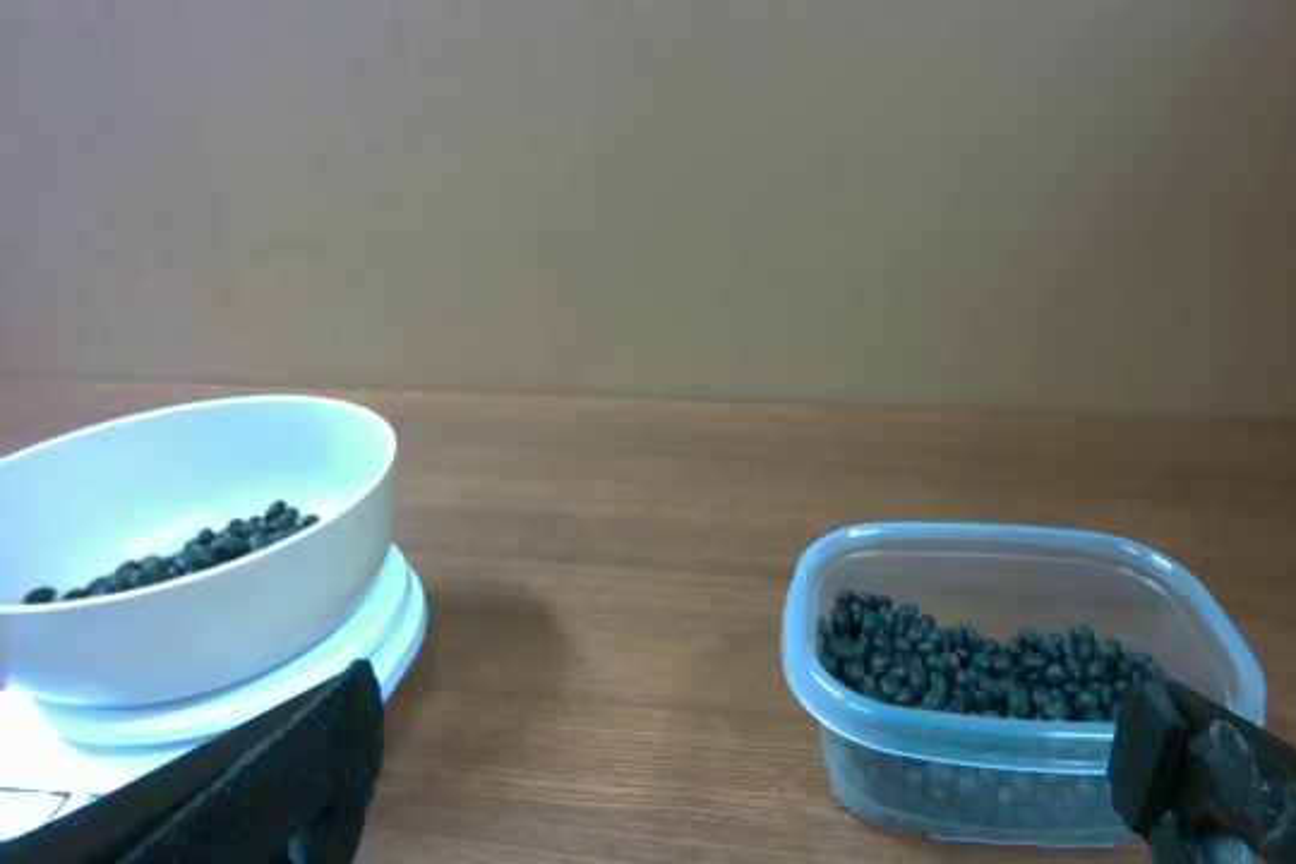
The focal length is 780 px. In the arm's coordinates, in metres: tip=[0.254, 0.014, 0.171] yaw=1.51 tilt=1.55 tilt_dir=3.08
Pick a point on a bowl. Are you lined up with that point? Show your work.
Bowl: at (114, 490)
Going straight down, the gripper lands: below the picture
Offset right in the picture ≈ -0.298 m
Offset up in the picture ≈ 0.235 m
Picture right, in the arm's axes = (cos(yaw), sin(yaw)) = (cos(1.51), sin(1.51)) = (0.061, 0.998)
Picture up, in the arm's axes = (-sin(yaw), cos(yaw)) = (-0.998, 0.061)
Move = offset right × picture right + offset up × picture up = -0.298 × (0.061, 0.998) + 0.235 × (-0.998, 0.061) = (-0.253, -0.283) m
Target = tip + move = (0.254, 0.014) + (-0.253, -0.283) = (0.001, -0.269) m
Length of the move = √((-0.253)² + (-0.283)²) = 0.380 m
Lined up (within 0.02 m)? 0.380 ≥ 0.02, so no
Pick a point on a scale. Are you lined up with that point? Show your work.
Scale: at (78, 752)
Going straight down, the gripper lands: below the picture
Offset right in the picture ≈ -0.253 m
Offset up in the picture ≈ 0.134 m
Picture right, in the arm's axes = (cos(yaw), sin(yaw)) = (cos(1.51), sin(1.51)) = (0.061, 0.998)
Picture up, in the arm's axes = (-sin(yaw), cos(yaw)) = (-0.998, 0.061)
Move = offset right × picture right + offset up × picture up = -0.253 × (0.061, 0.998) + 0.134 × (-0.998, 0.061) = (-0.149, -0.244) m
Target = tip + move = (0.254, 0.014) + (-0.149, -0.244) = (0.105, -0.230) m
Length of the move = √((-0.149)² + (-0.244)²) = 0.286 m
Lined up (within 0.02 m)? 0.286 ≥ 0.02, so no
